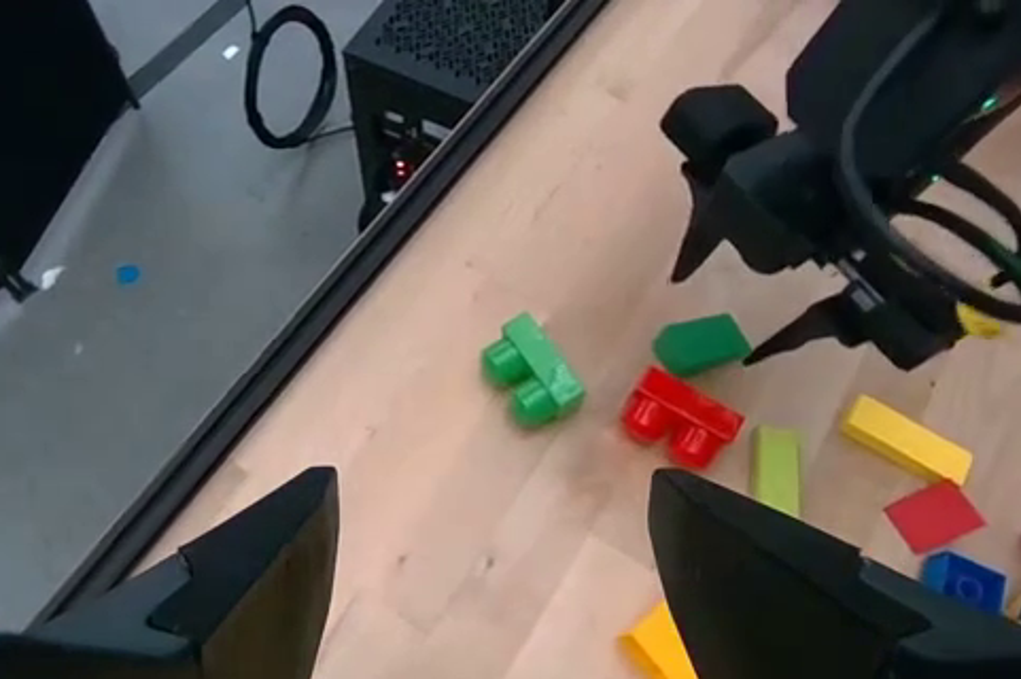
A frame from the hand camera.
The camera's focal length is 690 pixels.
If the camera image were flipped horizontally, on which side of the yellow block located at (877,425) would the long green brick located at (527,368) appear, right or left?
right
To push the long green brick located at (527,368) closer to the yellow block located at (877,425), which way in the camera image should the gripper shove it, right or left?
right
